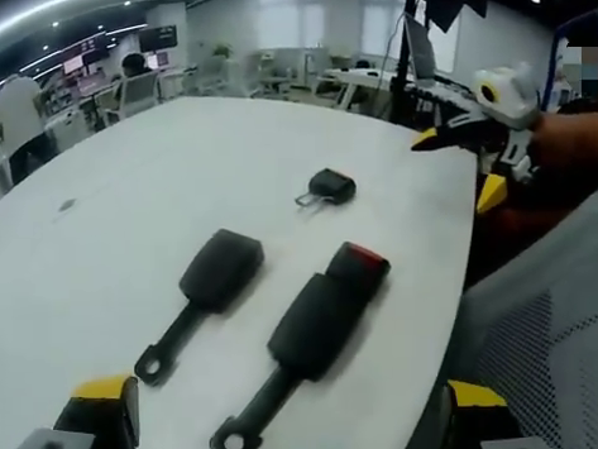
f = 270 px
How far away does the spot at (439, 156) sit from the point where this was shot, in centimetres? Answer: 49.7 centimetres
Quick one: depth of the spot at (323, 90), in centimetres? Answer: 243.7 centimetres
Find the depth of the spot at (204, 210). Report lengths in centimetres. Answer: 31.8 centimetres
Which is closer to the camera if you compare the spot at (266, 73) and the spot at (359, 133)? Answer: The spot at (359, 133)
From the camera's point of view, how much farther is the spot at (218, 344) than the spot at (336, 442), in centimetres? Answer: 5.4 centimetres
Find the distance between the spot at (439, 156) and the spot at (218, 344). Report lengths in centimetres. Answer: 53.1 centimetres
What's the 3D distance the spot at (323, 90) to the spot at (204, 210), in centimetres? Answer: 252.5 centimetres
